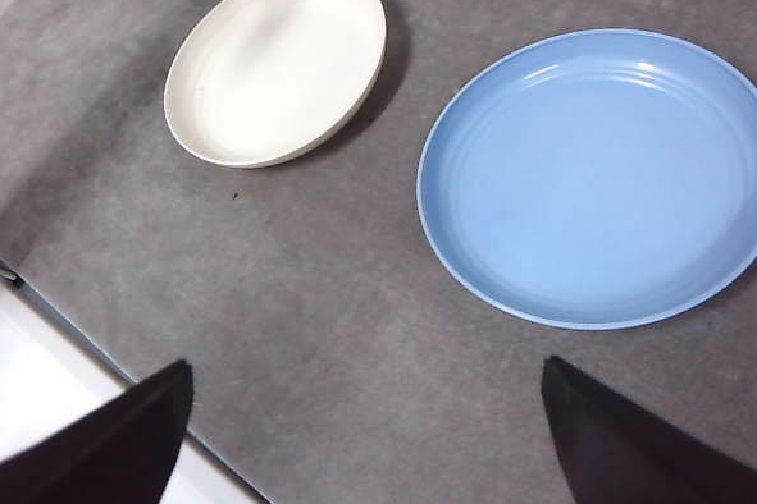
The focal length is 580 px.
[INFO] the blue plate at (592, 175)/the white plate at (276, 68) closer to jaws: blue plate
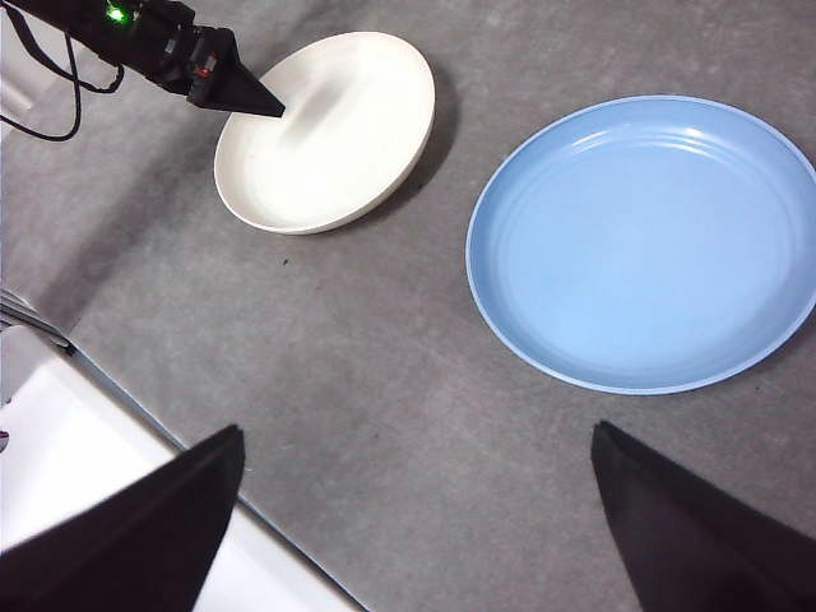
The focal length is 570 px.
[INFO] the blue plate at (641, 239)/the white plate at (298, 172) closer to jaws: blue plate
